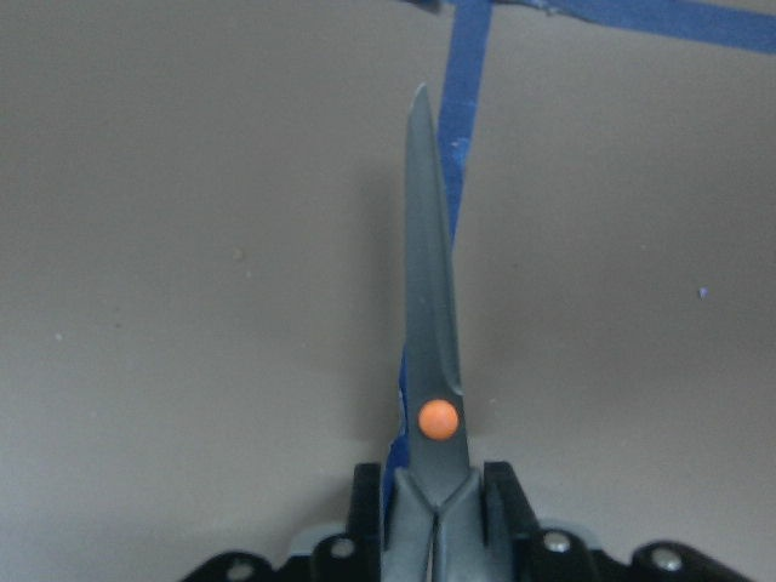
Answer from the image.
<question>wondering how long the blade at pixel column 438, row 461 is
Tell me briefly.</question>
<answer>Measured along its longest side, the blade at pixel column 438, row 461 is about 10.9 cm.</answer>
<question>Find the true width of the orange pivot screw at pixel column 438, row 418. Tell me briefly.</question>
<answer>The breadth of the orange pivot screw at pixel column 438, row 418 is about 1.0 cm.</answer>
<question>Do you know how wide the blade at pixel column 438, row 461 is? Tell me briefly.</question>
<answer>The real-world width of the blade at pixel column 438, row 461 is close to 1.2 cm.</answer>
